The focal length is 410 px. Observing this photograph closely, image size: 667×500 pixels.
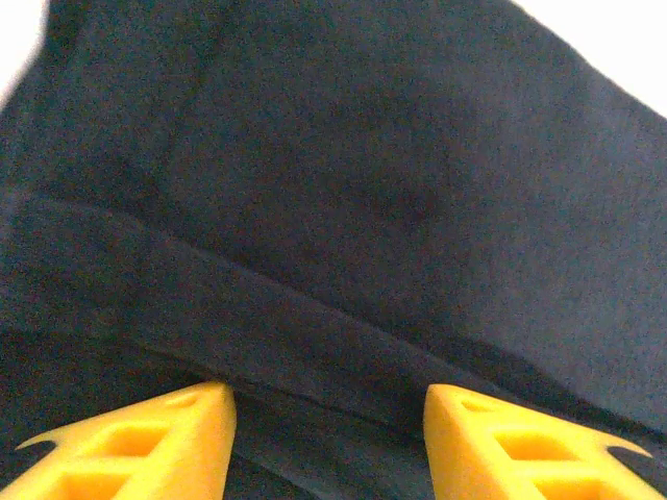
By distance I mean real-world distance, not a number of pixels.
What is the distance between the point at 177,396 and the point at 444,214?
78 mm

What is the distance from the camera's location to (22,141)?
0.087m

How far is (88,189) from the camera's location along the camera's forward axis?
9.1 centimetres

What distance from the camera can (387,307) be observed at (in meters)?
0.106

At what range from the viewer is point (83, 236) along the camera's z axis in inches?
3.48

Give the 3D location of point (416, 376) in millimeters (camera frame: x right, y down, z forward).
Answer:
(22, 31, 102)

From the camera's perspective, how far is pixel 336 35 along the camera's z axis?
0.340ft

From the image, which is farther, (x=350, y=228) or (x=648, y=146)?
(x=648, y=146)

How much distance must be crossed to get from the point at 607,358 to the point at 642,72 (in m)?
0.091

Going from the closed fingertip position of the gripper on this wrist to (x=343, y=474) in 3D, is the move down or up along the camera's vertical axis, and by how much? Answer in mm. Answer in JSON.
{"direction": "down", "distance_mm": 21}

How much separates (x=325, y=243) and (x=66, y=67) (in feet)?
0.230

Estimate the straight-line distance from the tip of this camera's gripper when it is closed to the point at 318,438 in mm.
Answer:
14

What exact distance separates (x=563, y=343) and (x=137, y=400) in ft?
0.382

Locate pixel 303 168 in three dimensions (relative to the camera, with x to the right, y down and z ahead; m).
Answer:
(-0.006, -0.021, 0.102)

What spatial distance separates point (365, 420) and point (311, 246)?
0.045m

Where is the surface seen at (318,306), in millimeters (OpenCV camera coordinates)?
(-2, 13, 100)

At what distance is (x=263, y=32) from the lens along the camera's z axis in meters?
0.101

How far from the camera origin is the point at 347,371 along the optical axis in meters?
0.099

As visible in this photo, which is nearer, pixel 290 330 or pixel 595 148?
pixel 290 330

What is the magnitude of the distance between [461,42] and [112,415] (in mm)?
121

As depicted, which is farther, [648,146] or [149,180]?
[648,146]

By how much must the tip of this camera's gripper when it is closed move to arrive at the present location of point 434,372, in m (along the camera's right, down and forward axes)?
(0.026, -0.004, 0.009)

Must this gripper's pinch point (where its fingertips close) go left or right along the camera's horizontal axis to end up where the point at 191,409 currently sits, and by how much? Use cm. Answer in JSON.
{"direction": "left", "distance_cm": 2.6}

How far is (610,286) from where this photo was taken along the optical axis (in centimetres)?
12.5

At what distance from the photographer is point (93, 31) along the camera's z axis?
9.1 cm
